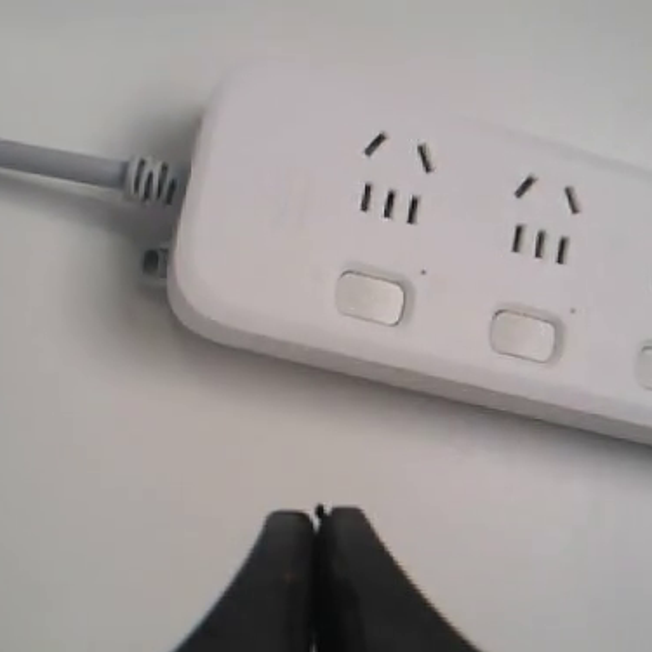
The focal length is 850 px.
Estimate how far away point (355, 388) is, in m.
0.24
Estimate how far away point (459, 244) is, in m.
0.22
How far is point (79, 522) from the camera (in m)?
0.22
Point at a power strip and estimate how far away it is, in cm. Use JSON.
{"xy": [369, 235], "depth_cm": 21.3}
